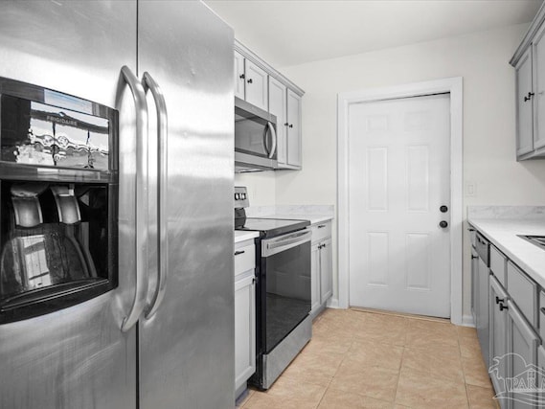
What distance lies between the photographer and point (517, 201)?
9.22 feet

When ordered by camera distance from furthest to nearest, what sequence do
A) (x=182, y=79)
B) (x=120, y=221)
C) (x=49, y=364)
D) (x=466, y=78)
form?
(x=466, y=78) > (x=182, y=79) > (x=120, y=221) > (x=49, y=364)

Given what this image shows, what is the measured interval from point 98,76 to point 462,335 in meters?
3.03

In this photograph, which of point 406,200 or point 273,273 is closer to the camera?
point 273,273

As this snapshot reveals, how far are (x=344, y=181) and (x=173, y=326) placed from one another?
104 inches

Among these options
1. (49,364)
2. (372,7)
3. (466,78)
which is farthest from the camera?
(466,78)

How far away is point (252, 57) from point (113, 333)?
86.7 inches

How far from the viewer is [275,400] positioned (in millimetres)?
1897

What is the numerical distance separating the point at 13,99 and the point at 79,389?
63 centimetres

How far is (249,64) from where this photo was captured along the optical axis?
2.54 metres

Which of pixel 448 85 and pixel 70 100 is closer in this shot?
pixel 70 100

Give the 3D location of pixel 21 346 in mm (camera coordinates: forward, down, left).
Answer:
(675, 276, 488)

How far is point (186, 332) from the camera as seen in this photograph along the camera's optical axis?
112 centimetres

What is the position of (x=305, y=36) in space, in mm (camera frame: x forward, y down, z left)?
(2975, -1443, -281)

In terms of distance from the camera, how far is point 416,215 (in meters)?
3.22

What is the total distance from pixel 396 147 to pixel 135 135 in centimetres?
286

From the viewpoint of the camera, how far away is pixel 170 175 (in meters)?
1.02

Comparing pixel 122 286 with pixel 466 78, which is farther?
pixel 466 78

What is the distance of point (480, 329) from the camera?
89.7 inches

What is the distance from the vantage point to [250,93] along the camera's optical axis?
256cm

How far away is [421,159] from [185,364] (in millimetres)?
2820

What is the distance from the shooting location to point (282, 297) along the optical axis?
2.17 metres

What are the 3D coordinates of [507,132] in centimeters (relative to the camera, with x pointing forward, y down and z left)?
(285, -59, -194)
